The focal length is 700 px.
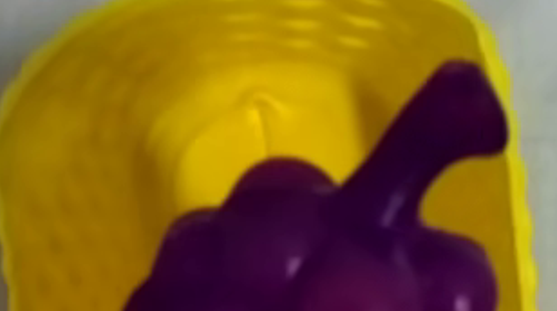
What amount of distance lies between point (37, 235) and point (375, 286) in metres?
0.180

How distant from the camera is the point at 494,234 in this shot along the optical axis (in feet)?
0.821

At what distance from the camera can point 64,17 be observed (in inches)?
14.18

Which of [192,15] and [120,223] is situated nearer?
[192,15]

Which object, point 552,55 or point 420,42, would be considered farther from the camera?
point 552,55

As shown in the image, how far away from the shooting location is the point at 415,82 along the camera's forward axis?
0.298m

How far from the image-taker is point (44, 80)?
0.783 ft

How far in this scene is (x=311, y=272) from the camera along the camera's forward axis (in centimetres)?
10.1

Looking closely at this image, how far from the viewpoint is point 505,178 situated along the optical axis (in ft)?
0.788

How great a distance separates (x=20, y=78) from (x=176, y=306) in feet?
0.512

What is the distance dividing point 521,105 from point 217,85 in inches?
6.05

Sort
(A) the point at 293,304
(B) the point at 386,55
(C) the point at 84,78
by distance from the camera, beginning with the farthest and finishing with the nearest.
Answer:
(B) the point at 386,55 > (C) the point at 84,78 > (A) the point at 293,304

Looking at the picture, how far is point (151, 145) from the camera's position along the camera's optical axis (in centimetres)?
33.1

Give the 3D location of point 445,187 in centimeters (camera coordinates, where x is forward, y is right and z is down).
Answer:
(28.7, 7.0, 1.3)

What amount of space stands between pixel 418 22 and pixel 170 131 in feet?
0.444

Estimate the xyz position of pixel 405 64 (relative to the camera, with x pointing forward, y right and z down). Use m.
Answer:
(0.296, 0.054, -0.040)

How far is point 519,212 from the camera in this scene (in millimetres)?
235
